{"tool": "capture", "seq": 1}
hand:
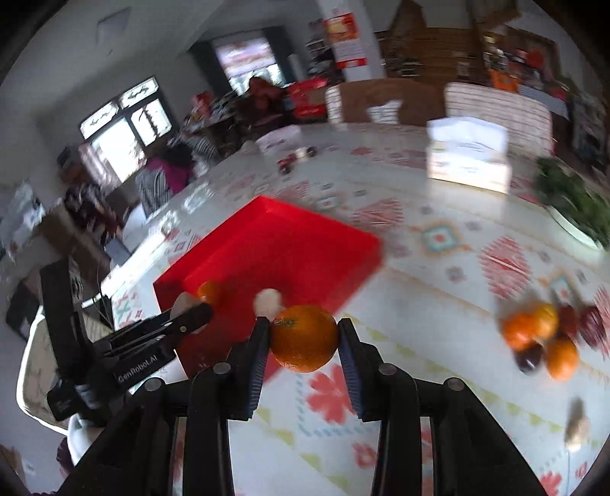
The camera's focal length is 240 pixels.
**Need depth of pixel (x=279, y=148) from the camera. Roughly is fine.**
65 cm

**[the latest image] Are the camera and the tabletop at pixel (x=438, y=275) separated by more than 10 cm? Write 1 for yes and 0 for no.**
1

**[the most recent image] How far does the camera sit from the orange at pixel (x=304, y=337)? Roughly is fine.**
11 cm

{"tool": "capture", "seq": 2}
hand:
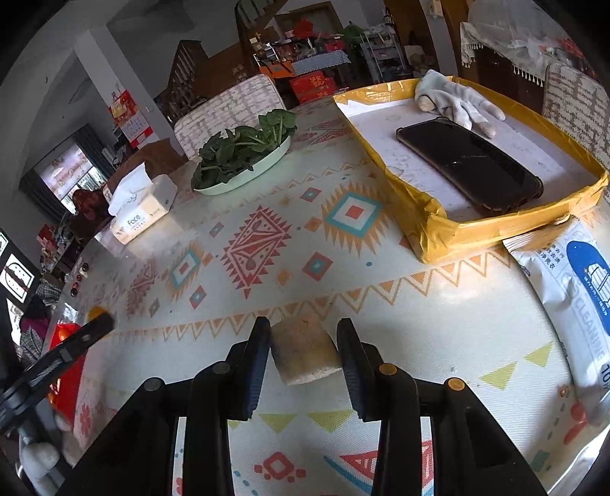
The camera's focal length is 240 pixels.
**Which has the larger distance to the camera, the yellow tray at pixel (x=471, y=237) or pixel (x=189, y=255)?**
pixel (x=189, y=255)

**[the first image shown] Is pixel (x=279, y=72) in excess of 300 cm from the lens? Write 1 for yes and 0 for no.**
1

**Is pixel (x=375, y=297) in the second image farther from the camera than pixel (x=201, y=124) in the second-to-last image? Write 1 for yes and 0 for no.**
0

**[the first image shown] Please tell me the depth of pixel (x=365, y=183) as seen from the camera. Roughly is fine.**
37 cm

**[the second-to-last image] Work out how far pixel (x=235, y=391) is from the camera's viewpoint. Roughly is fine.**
7 cm

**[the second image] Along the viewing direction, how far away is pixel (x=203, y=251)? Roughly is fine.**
24 cm

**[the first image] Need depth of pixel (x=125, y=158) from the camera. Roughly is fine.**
344 cm

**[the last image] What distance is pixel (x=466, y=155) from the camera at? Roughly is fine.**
15 cm

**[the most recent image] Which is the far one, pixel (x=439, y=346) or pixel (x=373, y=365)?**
pixel (x=439, y=346)

